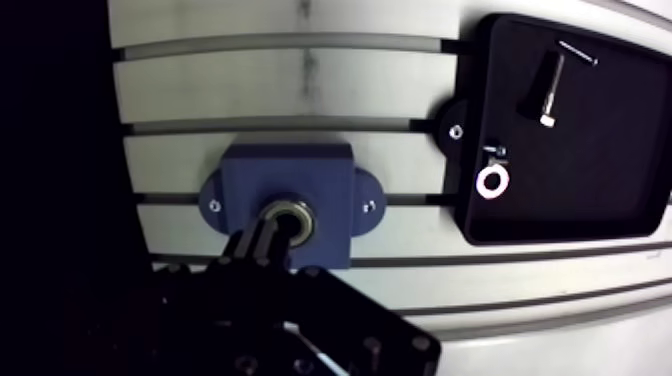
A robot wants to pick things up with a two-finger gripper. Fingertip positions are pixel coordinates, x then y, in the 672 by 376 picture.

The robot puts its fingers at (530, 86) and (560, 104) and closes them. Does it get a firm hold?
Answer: Yes

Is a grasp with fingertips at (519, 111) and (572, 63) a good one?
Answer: No

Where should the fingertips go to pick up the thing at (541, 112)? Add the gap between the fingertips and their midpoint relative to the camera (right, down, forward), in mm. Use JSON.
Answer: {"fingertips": [[530, 77], [562, 96]], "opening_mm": 28, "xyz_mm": [134, -70, 205]}

